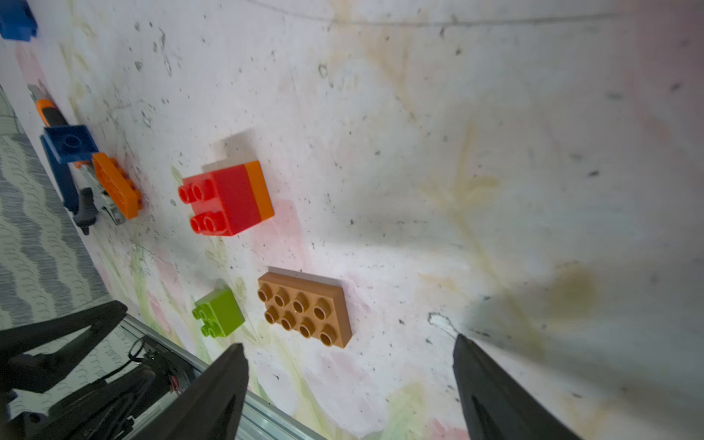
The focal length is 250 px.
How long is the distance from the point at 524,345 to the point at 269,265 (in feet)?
0.471

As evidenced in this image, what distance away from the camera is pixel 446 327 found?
109 mm

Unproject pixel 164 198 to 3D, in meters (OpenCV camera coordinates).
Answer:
(-0.171, -0.014, 0.228)

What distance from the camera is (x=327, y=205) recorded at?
0.405 ft

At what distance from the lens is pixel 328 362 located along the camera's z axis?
169 mm

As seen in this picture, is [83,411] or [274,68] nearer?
[274,68]

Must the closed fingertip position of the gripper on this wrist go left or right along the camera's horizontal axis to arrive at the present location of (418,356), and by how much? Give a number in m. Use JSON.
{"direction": "right", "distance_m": 0.034}

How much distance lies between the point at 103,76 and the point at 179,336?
0.306 meters

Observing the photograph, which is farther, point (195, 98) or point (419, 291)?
point (195, 98)

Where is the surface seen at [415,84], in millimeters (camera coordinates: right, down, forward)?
(23, -42, 85)

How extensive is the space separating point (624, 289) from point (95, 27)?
344 millimetres

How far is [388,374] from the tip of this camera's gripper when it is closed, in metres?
0.060

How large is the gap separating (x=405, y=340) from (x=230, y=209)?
0.108m

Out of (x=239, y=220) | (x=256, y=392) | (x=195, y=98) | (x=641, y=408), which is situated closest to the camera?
(x=641, y=408)

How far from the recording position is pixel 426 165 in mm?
91

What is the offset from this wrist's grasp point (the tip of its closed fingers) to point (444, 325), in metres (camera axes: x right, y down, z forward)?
(0.042, -0.005, 0.014)

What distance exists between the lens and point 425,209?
0.097 m

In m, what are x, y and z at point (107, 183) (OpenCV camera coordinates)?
(-0.256, -0.032, 0.261)

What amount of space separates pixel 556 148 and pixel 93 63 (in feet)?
1.105

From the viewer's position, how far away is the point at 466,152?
0.083 metres

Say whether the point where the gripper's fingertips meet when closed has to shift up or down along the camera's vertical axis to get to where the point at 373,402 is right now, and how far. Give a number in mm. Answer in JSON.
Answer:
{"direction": "down", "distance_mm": 60}

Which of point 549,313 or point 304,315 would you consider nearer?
point 549,313

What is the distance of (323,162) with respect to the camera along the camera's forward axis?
0.381 ft

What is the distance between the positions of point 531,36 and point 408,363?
13.4 cm

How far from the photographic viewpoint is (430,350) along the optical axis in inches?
4.64

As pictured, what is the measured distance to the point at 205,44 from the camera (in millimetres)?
133

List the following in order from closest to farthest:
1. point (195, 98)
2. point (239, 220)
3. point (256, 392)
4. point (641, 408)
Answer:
point (641, 408)
point (239, 220)
point (195, 98)
point (256, 392)
